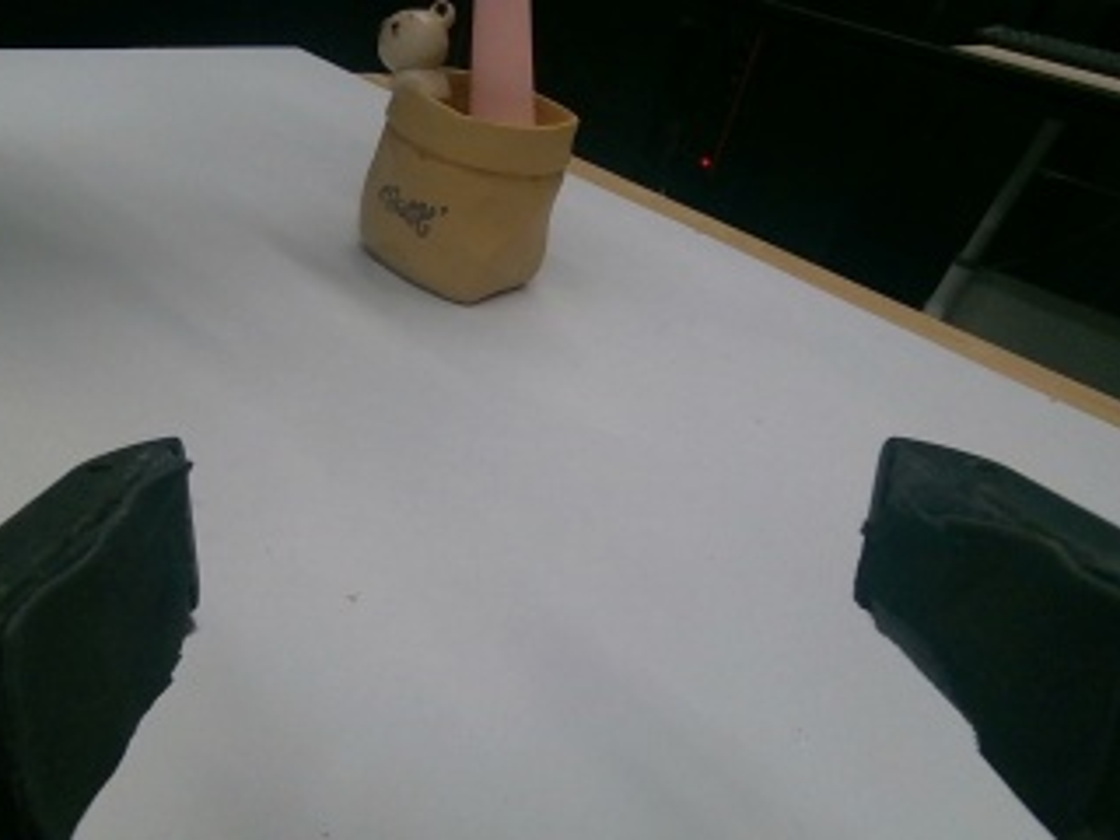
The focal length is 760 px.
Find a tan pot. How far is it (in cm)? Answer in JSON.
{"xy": [463, 183], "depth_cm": 29.6}
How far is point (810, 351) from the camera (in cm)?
35.5
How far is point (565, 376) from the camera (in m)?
0.296
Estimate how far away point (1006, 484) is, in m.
0.076
